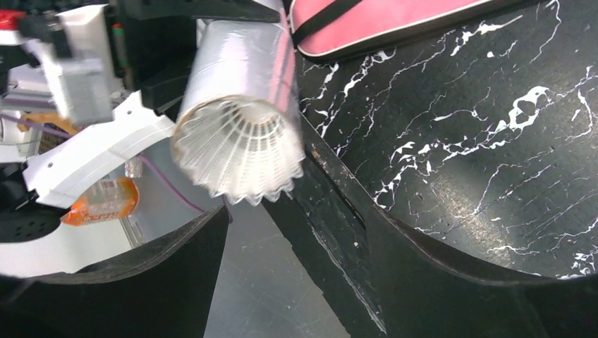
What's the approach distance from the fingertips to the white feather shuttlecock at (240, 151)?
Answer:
3.8 cm
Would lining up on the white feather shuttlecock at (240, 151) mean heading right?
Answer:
no
